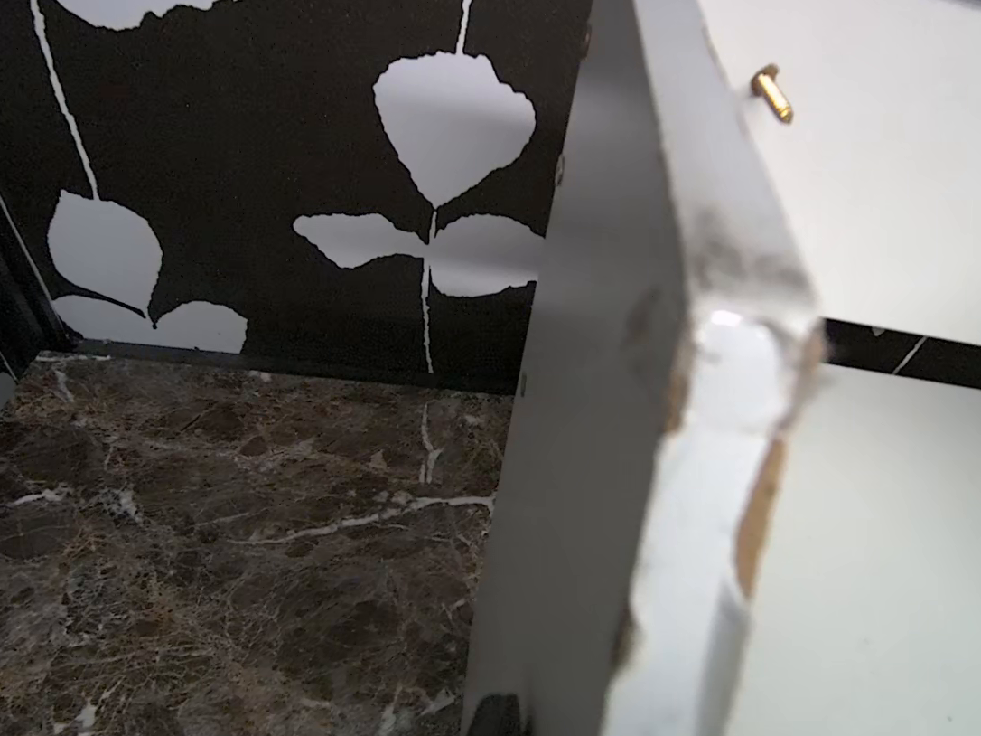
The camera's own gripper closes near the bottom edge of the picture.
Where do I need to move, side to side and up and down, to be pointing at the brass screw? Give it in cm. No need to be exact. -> right: 4 centimeters; up: 8 centimeters
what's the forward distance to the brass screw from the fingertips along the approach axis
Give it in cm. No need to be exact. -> about 9 centimeters
